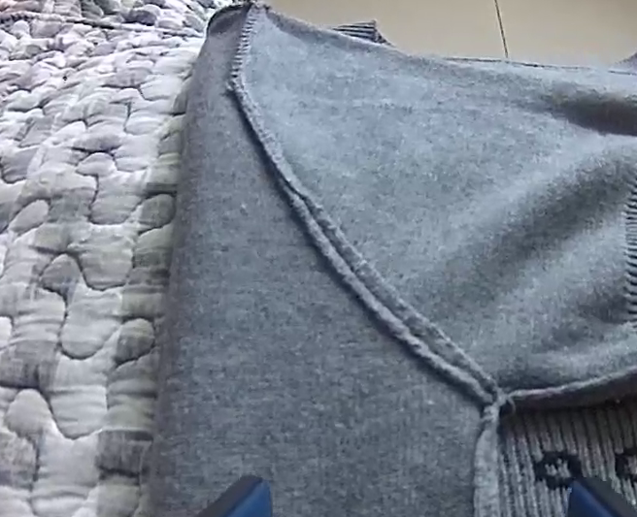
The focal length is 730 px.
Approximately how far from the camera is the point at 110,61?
0.341 meters

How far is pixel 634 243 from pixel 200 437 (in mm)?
147

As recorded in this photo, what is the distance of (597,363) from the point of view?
19.1 cm

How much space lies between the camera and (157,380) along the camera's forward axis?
7.67 inches

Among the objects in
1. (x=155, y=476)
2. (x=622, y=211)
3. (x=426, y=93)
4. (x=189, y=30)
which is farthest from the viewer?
(x=189, y=30)

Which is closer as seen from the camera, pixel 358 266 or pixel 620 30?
pixel 358 266

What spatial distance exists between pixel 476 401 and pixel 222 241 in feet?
0.293

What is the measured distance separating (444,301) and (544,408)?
0.042 metres

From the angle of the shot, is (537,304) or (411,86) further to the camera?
(411,86)

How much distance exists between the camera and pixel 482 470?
16.9 cm

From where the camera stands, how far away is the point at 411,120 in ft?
0.889

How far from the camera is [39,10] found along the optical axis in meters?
0.393

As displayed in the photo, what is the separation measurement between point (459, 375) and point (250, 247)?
7.5cm

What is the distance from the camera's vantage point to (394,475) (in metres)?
0.171

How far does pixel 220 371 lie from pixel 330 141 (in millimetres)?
106

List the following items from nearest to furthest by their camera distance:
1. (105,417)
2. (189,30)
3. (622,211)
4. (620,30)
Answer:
(105,417)
(622,211)
(189,30)
(620,30)

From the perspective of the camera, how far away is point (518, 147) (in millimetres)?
261

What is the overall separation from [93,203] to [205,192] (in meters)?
0.045

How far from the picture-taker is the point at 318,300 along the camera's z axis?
8.30 inches

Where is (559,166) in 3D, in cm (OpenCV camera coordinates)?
(8.3, -3.3, 24.2)

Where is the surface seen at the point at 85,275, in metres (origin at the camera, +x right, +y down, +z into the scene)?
(-0.076, 0.005, 0.228)

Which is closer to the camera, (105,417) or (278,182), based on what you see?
(105,417)

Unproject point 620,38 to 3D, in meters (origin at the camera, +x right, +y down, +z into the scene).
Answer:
(0.519, -0.400, 1.163)
